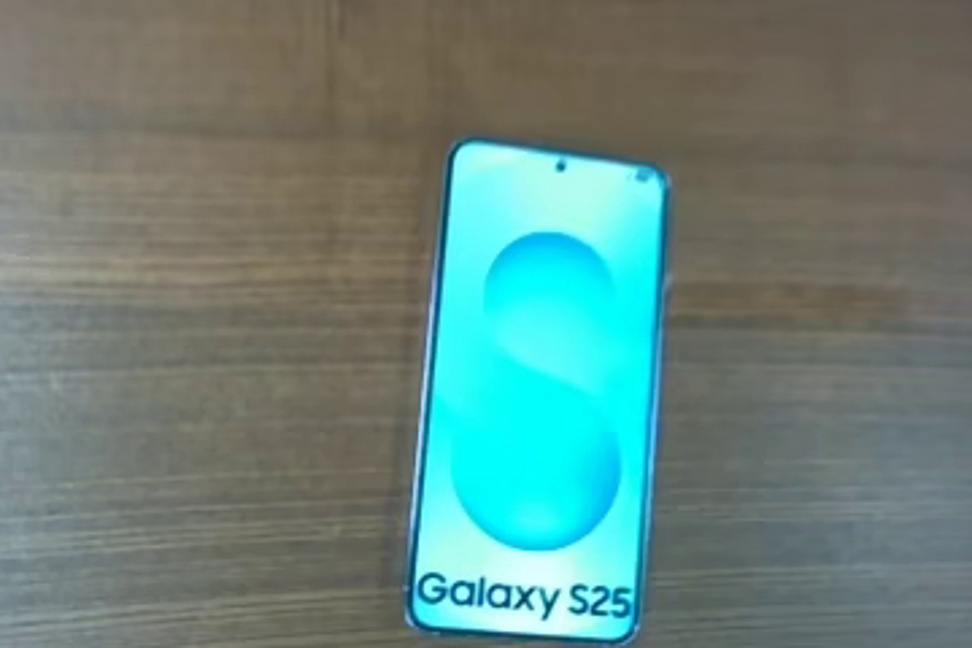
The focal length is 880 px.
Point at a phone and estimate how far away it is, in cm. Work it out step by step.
Location: (546, 287)
Edge pixels: (520, 635), (561, 153)
Size in pixels = sqrt((561 - 520)^2 + (635 - 153)^2) = 484 px
True size: about 14.5 cm
Depth = focal length * true size / size in pixels = 880 * 14.5 / 484 = 26.4 cm
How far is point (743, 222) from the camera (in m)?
0.283
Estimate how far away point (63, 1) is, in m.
0.253
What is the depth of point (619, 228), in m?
0.268
